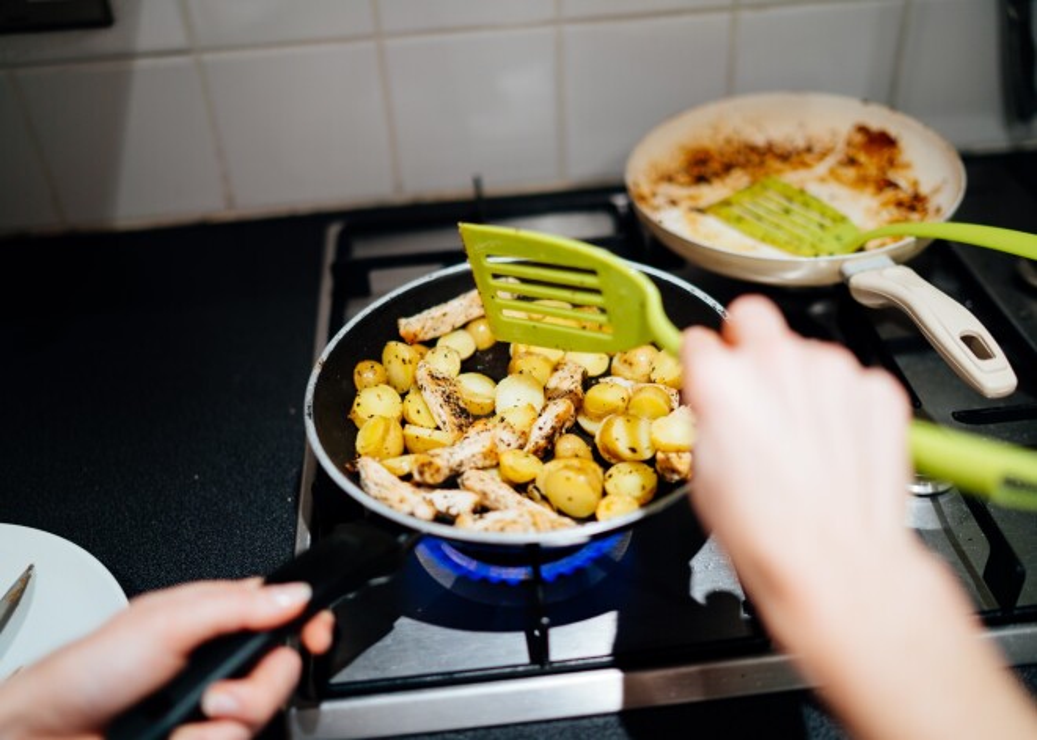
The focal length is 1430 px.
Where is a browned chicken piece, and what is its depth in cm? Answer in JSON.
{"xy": [509, 522], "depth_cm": 77.6}
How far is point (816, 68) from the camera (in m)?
1.088
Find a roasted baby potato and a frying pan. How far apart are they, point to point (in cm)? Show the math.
Roasted baby potato: at (572, 486), depth ≈ 79.5 cm
Frying pan: at (489, 362), depth ≈ 94.5 cm
Offset across the image ≈ 8.6 cm
Depth offset = 94.5 − 79.5 = 15.0 cm
Straight-line distance = √(offset across the image² + depth offset²) = √(8.6² + 15.0²) = 17.3 cm
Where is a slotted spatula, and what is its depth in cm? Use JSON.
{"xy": [563, 283], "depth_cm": 80.8}
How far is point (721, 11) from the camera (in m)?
1.051
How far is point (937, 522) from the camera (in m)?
0.834
